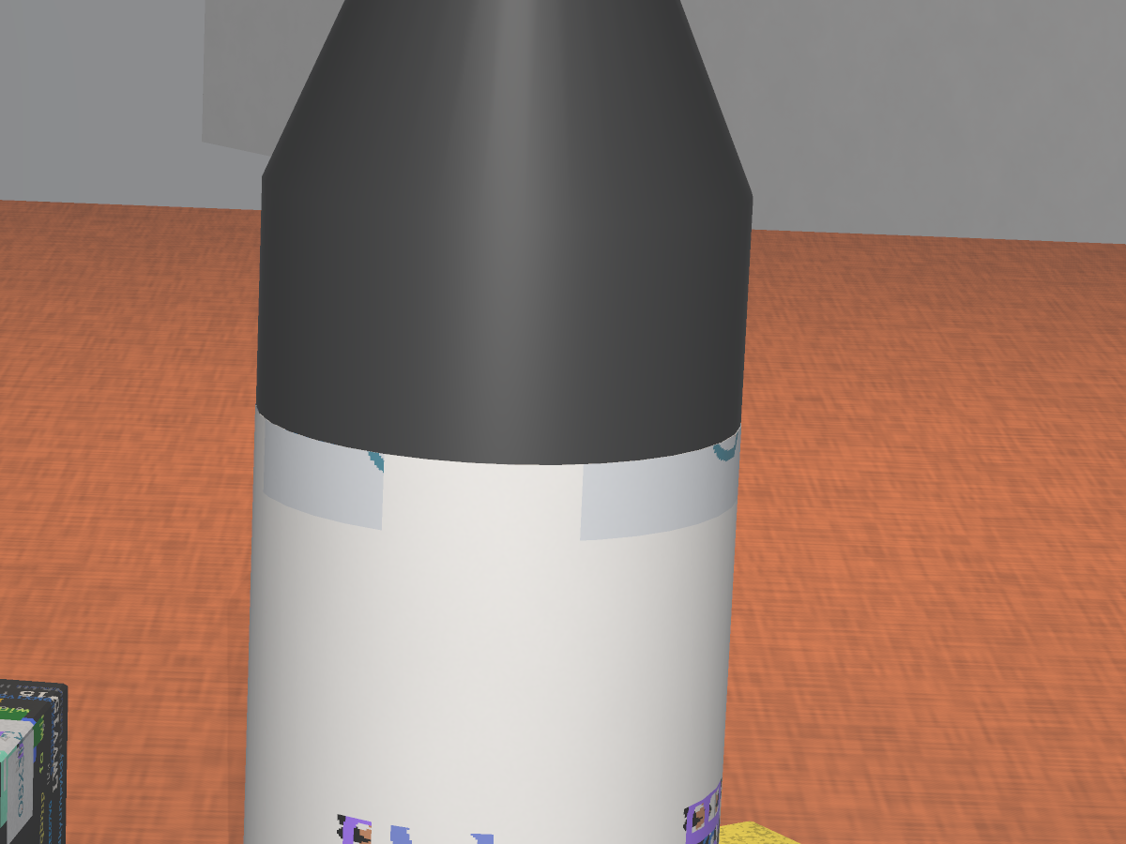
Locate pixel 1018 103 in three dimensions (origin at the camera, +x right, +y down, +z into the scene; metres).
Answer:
(0.589, -0.412, 4.923)

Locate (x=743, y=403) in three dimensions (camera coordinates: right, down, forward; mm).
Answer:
(64, -7, 1351)

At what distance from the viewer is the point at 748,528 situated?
116.7 cm

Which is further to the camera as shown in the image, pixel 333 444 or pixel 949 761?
pixel 949 761

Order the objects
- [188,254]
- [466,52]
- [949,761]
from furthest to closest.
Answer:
[188,254], [949,761], [466,52]

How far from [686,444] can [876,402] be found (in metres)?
0.796

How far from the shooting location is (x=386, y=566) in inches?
22.30

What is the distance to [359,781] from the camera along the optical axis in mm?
575

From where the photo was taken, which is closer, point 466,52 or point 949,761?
point 466,52

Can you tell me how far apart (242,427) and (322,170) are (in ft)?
2.351

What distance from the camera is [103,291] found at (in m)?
1.513

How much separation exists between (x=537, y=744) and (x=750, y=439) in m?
0.728

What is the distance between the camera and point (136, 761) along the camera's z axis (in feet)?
2.981

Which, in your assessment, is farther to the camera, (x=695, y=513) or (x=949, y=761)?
(x=949, y=761)

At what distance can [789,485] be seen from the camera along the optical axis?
1.227 metres

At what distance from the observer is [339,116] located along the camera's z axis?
0.566m

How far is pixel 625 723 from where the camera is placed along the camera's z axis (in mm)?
575

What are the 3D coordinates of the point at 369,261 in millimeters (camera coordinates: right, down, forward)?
(-28, -24, 559)

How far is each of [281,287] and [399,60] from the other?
0.040 m

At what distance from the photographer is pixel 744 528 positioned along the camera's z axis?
116.7 cm

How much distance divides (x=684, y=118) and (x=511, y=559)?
0.071 metres

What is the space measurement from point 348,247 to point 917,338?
94.4cm

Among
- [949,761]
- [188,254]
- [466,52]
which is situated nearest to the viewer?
[466,52]
